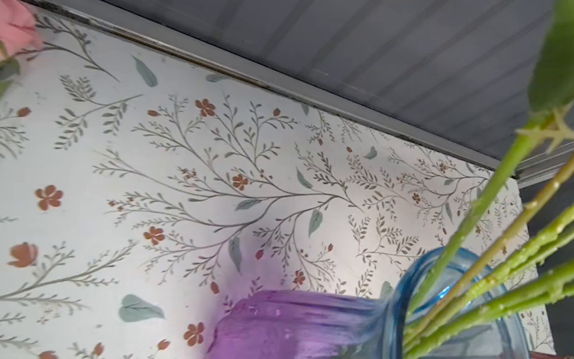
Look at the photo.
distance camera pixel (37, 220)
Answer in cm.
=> Roughly 29.5 cm from the viewpoint.
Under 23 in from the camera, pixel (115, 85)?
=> Yep.
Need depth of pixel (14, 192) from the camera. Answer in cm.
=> The camera is 29.4 cm from pixel (14, 192).
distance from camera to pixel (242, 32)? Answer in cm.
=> Its depth is about 42.2 cm.
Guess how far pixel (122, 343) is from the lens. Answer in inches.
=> About 11.6 in.
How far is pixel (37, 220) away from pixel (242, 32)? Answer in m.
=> I'd say 0.251 m.
